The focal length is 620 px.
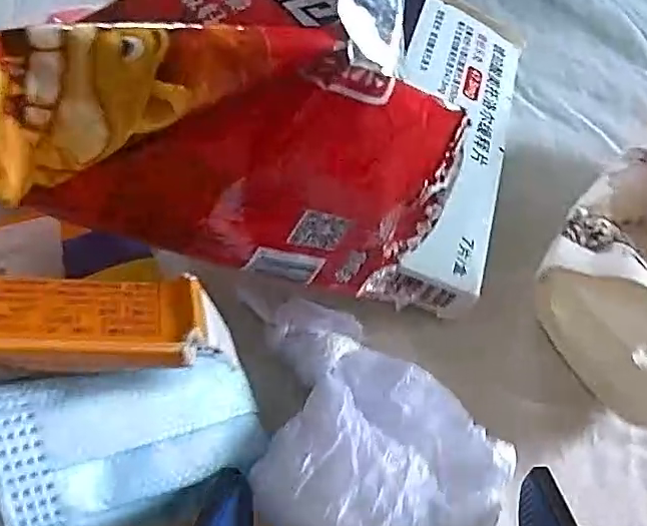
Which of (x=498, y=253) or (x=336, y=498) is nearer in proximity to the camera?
(x=336, y=498)

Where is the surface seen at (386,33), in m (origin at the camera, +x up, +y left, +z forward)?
(0.038, -0.010, 0.098)

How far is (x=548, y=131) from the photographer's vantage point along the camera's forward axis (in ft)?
0.660

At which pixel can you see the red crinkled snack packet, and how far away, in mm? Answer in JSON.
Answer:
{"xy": [228, 147], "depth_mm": 98}

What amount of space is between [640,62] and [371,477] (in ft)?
0.698

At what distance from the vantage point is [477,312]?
0.164 m

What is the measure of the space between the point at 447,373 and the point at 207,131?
9.1 centimetres

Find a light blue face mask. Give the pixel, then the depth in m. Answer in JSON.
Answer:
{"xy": [98, 458], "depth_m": 0.103}

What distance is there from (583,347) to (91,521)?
0.408 feet

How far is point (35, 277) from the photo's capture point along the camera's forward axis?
0.134m

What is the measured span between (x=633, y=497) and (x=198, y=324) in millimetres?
127

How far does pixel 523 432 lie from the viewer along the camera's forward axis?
150 millimetres

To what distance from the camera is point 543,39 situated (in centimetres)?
22.3

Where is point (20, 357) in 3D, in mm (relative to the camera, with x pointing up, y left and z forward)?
(-15, 53, 98)

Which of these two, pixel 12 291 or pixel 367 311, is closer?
pixel 12 291

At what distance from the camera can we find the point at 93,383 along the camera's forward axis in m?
0.108

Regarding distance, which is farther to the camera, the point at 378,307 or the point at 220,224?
the point at 378,307

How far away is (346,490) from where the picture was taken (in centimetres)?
11.0

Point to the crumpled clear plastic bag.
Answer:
[379, 448]

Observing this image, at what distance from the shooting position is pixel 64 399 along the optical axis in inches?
4.10
